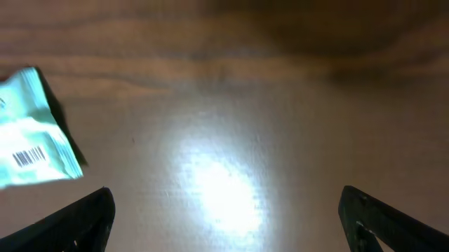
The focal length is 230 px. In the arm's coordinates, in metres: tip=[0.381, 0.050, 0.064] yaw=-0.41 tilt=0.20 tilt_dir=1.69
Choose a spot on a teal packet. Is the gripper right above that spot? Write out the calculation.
Teal packet: pixel (38, 157)
Where the gripper would land: (233, 146)
Gap right in the image ≈ -0.147 m
Gap up in the image ≈ -0.010 m
Image right, in the arm's axes = (cos(yaw), sin(yaw)) = (cos(-0.41), sin(-0.41)) = (0.917, -0.399)
Image up, in the arm's axes = (-sin(yaw), cos(yaw)) = (0.399, 0.917)
Move = gap right × image right + gap up × image up = -0.147 × (0.917, -0.399) + (-0.010) × (0.399, 0.917) = (-0.139, 0.049) m
Target = tip + move = (0.381, 0.050) + (-0.139, 0.049) = (0.242, 0.099) m
Length of the move = √((-0.139)² + 0.049²) = 0.147 m
Lined up (within 0.02 m)? 0.147 ≥ 0.02, so no
